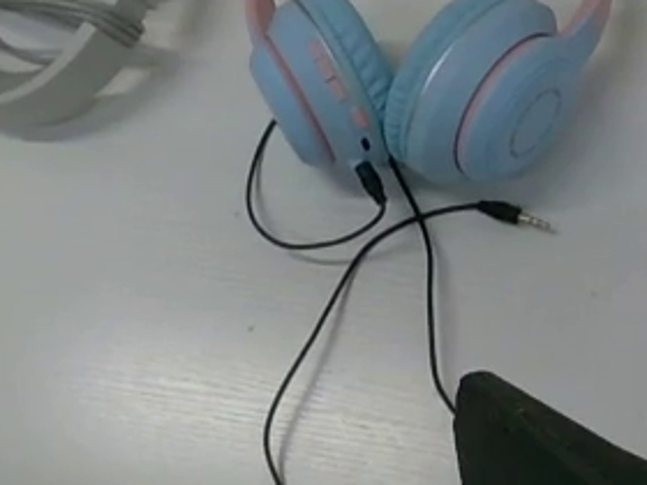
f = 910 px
required jaw opening for the blue earcup seen at x=331, y=54: 5.6 centimeters
the blue earcup seen at x=331, y=54 end-to-end length: 8.2 centimeters
range the headphones seen at x=474, y=105 to the blue earcup seen at x=331, y=54: 6.7 centimeters
